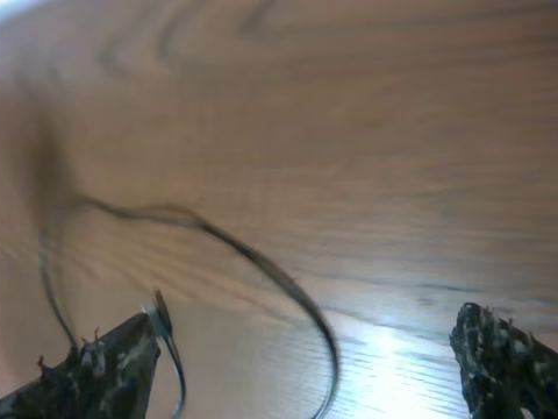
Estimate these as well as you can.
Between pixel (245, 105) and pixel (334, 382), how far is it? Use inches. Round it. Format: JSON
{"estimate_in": 9}
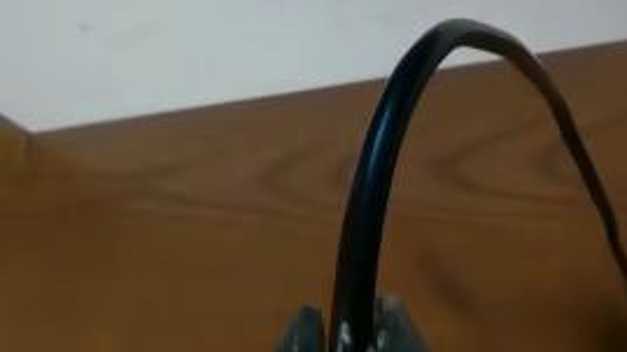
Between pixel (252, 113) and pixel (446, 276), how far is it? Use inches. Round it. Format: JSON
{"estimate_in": 13}
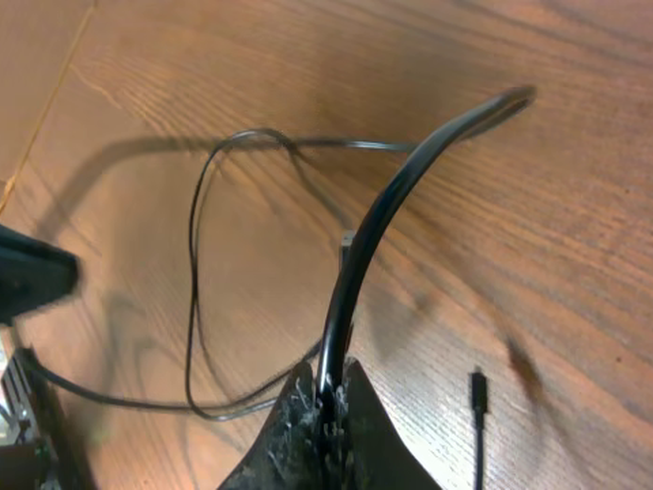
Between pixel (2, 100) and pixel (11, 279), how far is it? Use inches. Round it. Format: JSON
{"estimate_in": 33}
